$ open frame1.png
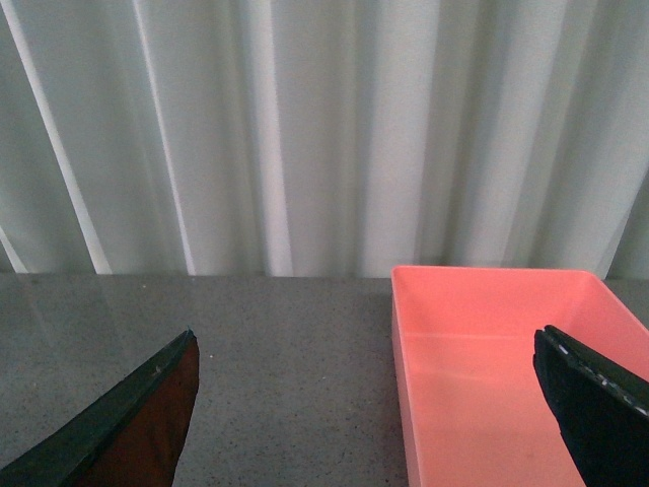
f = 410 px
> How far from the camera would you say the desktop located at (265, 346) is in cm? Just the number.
52.8
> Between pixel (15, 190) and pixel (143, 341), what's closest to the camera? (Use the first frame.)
pixel (143, 341)
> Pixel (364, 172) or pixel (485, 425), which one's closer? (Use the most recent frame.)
pixel (485, 425)
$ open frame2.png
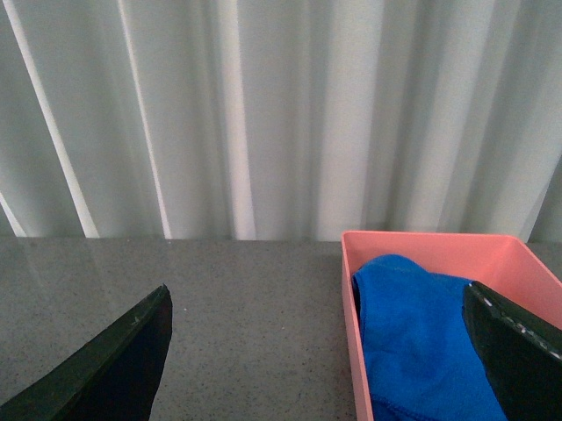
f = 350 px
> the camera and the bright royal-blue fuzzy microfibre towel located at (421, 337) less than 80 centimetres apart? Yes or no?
yes
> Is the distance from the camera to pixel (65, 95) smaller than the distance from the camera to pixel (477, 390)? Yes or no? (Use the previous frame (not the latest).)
no
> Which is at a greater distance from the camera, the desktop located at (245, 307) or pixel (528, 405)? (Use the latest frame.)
desktop located at (245, 307)
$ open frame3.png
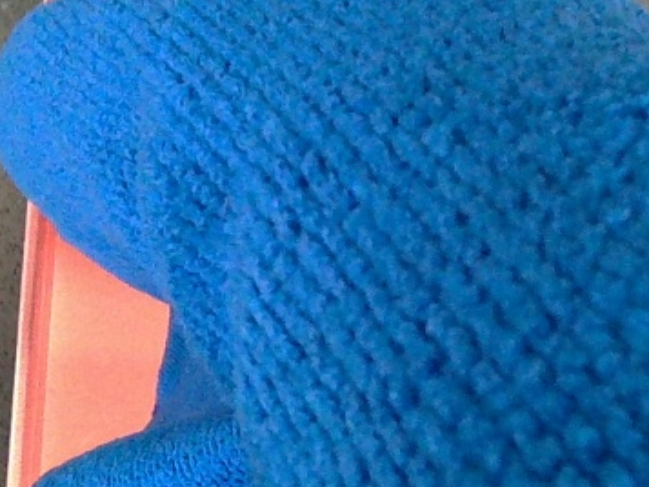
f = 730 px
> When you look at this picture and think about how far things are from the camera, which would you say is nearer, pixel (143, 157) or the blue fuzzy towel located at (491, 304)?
blue fuzzy towel located at (491, 304)
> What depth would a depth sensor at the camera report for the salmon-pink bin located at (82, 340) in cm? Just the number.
34.3
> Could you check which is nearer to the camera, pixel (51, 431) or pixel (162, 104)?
pixel (162, 104)
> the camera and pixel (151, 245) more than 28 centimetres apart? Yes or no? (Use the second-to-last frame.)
yes
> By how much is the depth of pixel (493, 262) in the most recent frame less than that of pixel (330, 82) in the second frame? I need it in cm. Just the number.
46.6
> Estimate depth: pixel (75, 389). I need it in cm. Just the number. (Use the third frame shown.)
33.9
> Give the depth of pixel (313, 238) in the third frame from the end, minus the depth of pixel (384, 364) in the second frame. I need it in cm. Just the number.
28.6
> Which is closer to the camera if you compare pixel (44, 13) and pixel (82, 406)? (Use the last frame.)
pixel (44, 13)
